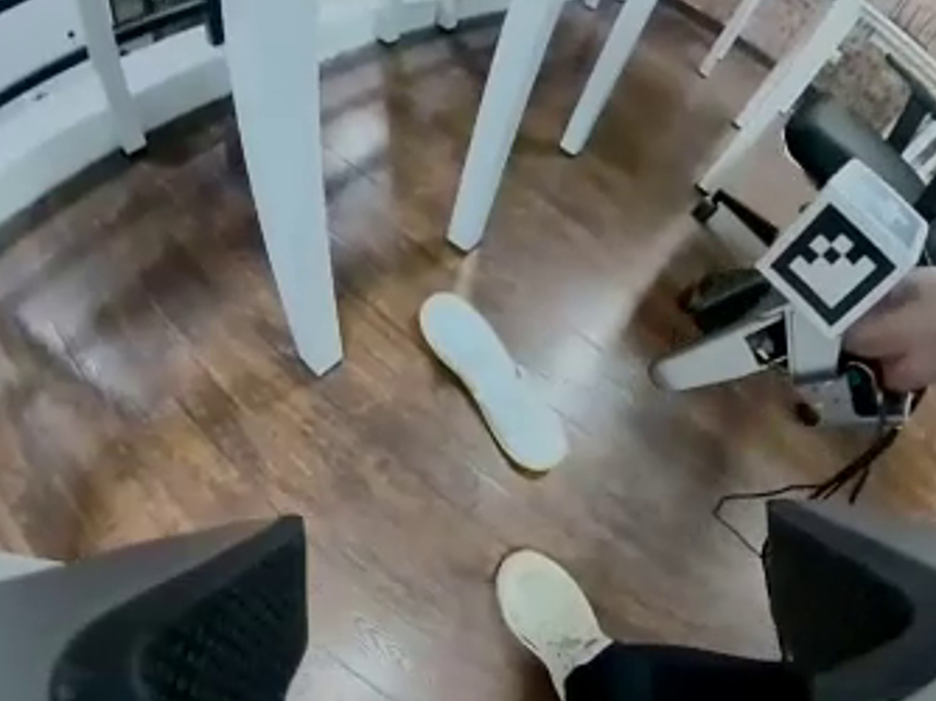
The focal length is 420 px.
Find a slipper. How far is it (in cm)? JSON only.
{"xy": [491, 382], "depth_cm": 73.0}
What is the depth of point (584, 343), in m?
0.876
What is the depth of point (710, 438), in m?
0.842
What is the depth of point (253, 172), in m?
0.332
